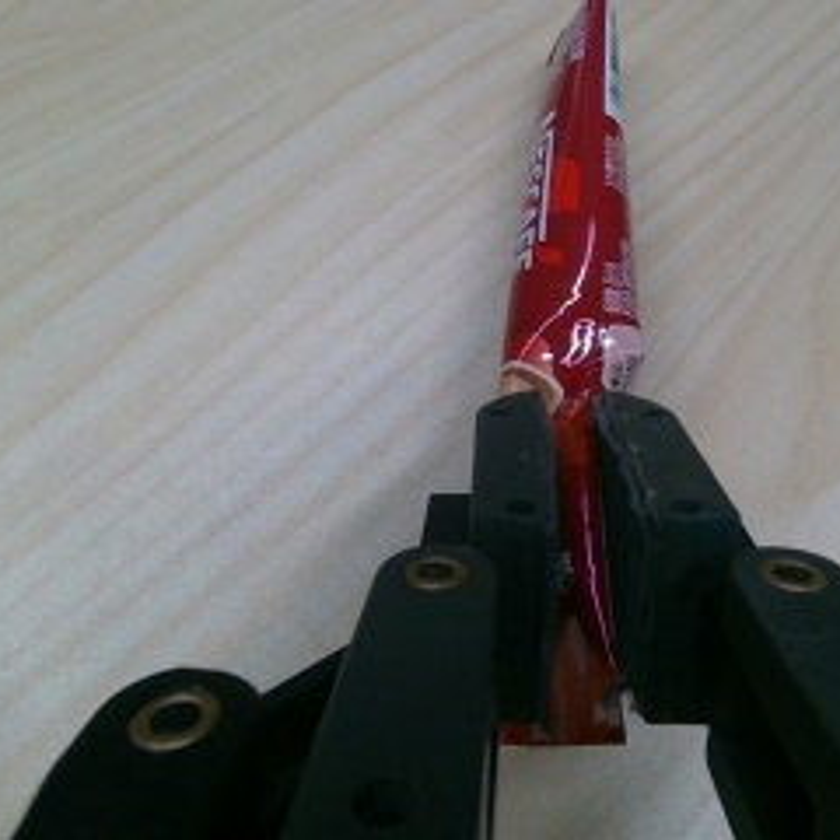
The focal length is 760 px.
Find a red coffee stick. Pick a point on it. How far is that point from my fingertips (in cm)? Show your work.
Where the fingertips would meet: pixel (568, 470), depth ≈ 11.4 cm
Red coffee stick: pixel (572, 348), depth ≈ 11.2 cm
Forward = object depth - fingertip depth = 11.2 - 11.4 = -0.2 cm
Right of the fingertips ≈ 0.0 cm
Down from the fingertips ≈ -1.8 cm
Distance = √(forward² + right² + down²) = √((-0.2)² + 0.0² + (-1.8)²) = 1.8 cm
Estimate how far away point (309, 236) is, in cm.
15.1
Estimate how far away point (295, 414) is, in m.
0.134
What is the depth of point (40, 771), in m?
0.108
